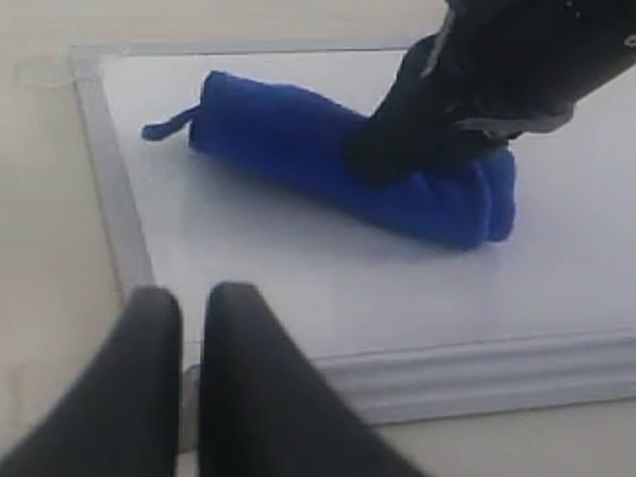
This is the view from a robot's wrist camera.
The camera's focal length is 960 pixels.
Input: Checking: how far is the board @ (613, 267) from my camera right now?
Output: 18.1 in
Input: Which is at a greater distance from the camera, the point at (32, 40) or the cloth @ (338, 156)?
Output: The point at (32, 40)
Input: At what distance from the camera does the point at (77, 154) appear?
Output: 19.1 in
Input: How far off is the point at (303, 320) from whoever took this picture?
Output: 15.9 in
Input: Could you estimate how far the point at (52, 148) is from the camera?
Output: 19.2 in
